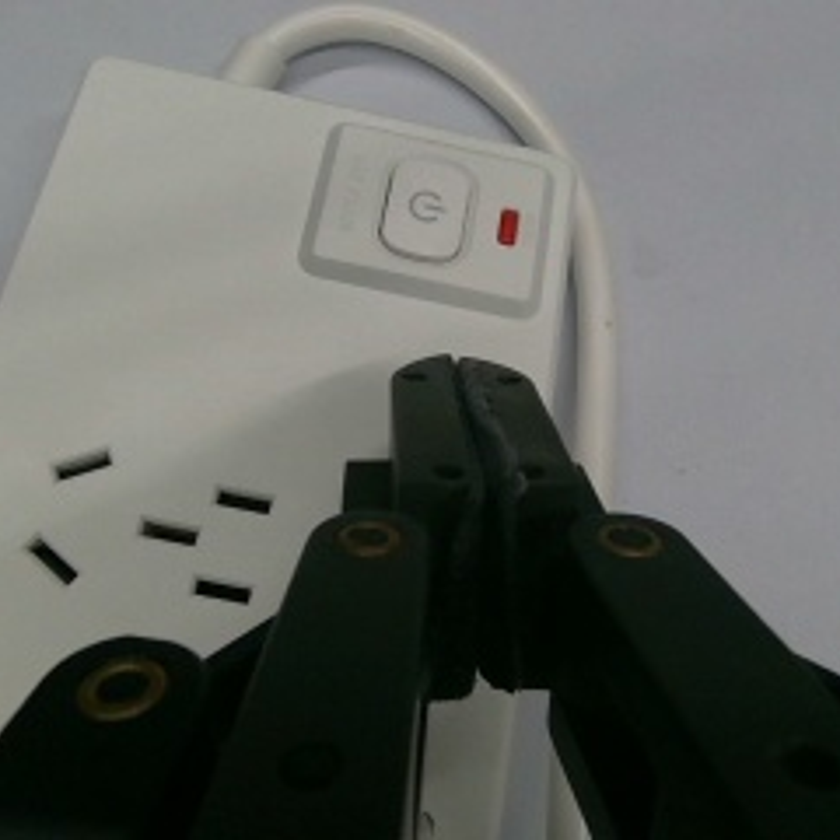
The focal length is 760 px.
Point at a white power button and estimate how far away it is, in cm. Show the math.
Location: (432, 190)
Endpoints: (385, 201), (468, 218)
Span in the image = √((468 − 385)² + (218 − 201)²) = 85 px
Real span ≈ 1.3 cm
Depth = focal length × real span ÷ span in the image = 760 × 1.3 ÷ 85 = 11.6 cm
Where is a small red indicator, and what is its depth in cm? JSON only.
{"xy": [509, 229], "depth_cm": 12.3}
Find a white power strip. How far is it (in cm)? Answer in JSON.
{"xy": [285, 243], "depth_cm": 12.0}
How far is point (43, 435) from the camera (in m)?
0.107
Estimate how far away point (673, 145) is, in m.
0.162
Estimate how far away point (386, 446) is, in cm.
10.9
